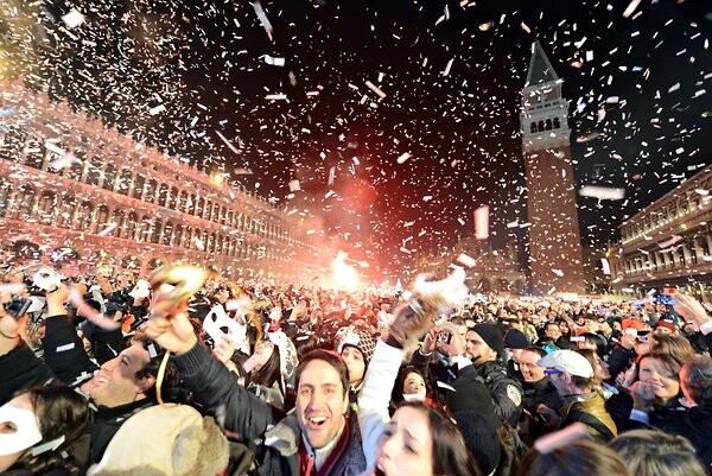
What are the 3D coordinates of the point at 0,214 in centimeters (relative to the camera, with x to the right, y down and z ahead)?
(-2672, -178, 2586)

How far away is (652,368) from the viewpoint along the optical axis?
9.92ft

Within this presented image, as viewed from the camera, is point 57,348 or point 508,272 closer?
point 57,348

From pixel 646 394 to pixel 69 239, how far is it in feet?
127

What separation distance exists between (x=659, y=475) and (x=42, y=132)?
39668 millimetres

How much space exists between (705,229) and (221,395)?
50.2m

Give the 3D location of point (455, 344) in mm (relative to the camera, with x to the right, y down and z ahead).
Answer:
(1020, 1099, 3539)

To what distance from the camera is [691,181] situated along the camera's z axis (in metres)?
39.6

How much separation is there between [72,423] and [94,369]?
1.98 m

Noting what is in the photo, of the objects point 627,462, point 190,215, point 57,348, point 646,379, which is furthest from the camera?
point 190,215

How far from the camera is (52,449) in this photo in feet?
6.61

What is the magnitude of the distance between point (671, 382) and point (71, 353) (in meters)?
5.69

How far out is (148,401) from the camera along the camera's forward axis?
264 cm

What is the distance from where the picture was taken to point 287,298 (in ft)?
52.5

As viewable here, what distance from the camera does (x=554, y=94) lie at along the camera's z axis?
60594 millimetres

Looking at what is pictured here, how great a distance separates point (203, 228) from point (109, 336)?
143ft

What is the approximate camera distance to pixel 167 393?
2.53m

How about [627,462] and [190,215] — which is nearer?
[627,462]

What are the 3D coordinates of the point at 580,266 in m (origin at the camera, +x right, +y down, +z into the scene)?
(31.02, 3.93, 47.44)

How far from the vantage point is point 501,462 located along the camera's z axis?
2264 mm

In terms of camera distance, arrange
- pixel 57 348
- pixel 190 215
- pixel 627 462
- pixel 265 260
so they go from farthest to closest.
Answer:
pixel 265 260 > pixel 190 215 > pixel 57 348 > pixel 627 462

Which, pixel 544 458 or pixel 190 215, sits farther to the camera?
pixel 190 215

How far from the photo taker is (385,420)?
2025 mm
